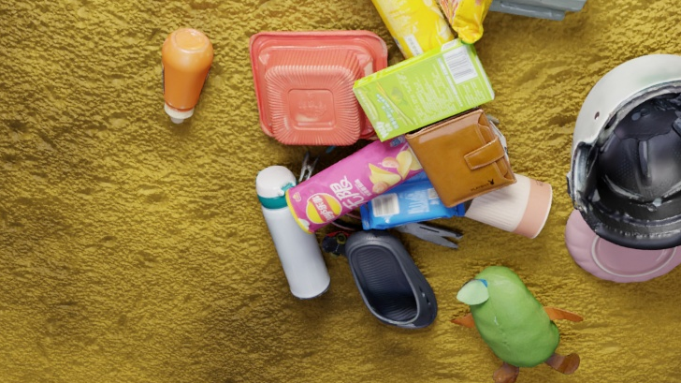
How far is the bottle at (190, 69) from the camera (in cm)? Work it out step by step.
Edges: (182, 27), (182, 121)
True size parallel to the image plane ≈ 12.7 cm
Apparent size = 121 − 27 = 94 px
Focal length ≈ 860 px
Depth = focal length × true size ÷ apparent size = 860 × 12.7 ÷ 94 = 116.2 cm
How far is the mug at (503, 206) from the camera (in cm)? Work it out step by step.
Edges: (471, 200), (545, 224)
True size parallel to the image plane ≈ 11.0 cm
Apparent size = √((545 − 471)² + (224 − 200)²) = 78 px
Depth = focal length × true size ÷ apparent size = 860 × 11.0 ÷ 78 = 121.3 cm
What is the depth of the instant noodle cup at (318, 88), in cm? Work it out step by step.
Edges: (251, 64), (387, 64)
True size parallel to the image plane ≈ 18.1 cm
Apparent size = 387 − 251 = 136 px
Depth = focal length × true size ÷ apparent size = 860 × 18.1 ÷ 136 = 114.5 cm
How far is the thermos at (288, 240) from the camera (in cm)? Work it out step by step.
Edges: (268, 167), (314, 297)
True size parallel to the image plane ≈ 21.0 cm
Apparent size = √((314 − 268)² + (297 − 167)²) = 138 px
Depth = focal length × true size ÷ apparent size = 860 × 21.0 ÷ 138 = 130.9 cm
